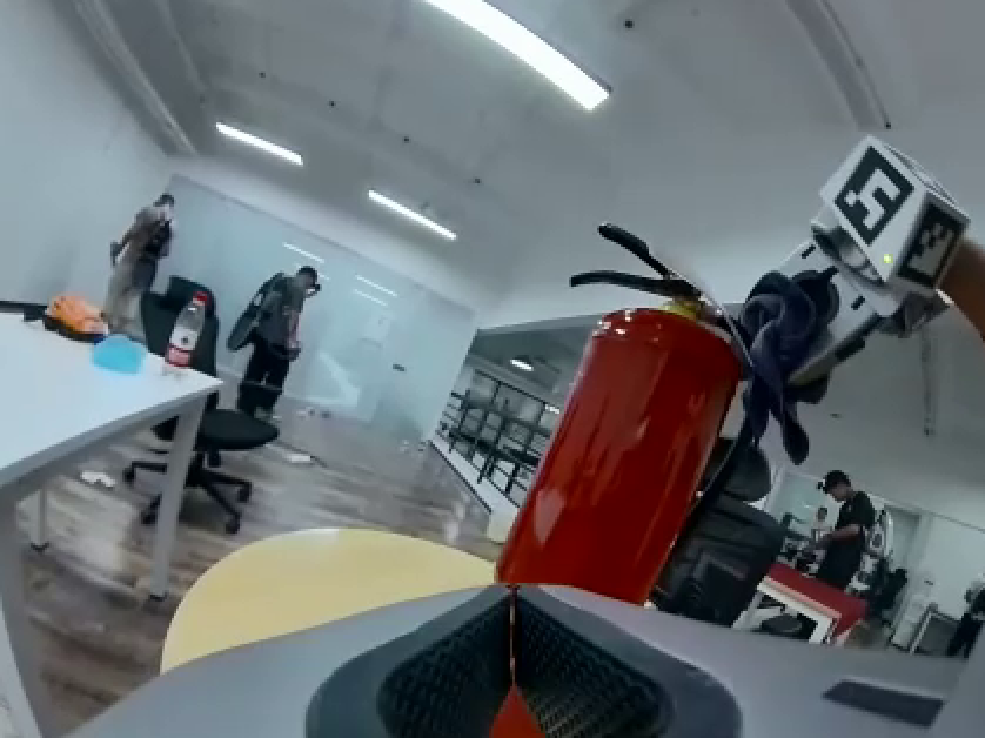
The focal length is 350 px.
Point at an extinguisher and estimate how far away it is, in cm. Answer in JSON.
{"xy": [626, 445], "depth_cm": 24.3}
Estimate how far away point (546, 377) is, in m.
6.084
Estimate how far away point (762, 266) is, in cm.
192.7
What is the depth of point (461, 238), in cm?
534.2
